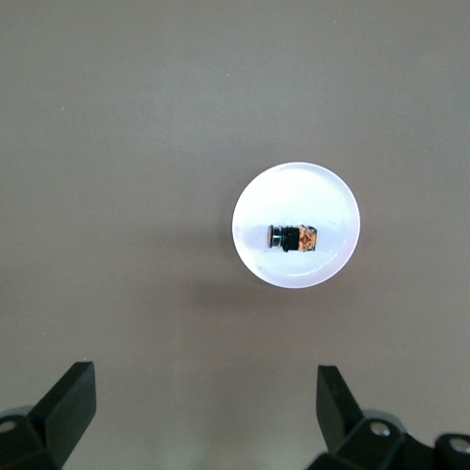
side-to-side offset of the orange switch at (x=293, y=237) from fingertips
I need it in centimetres. Answer: 9.8 cm to the right
if the hand moves 20 cm straight ahead, does it still fall short of the orange switch at (x=293, y=237) Answer: Yes
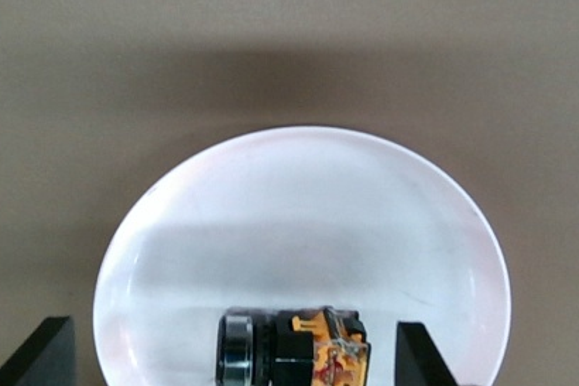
side-to-side offset of the switch at (x=295, y=359) from fingertips
I need it in centimetres. Answer: 2.0 cm to the right
if the hand moves 10 cm straight ahead, does it still fall short of the switch at (x=295, y=359) Answer: No
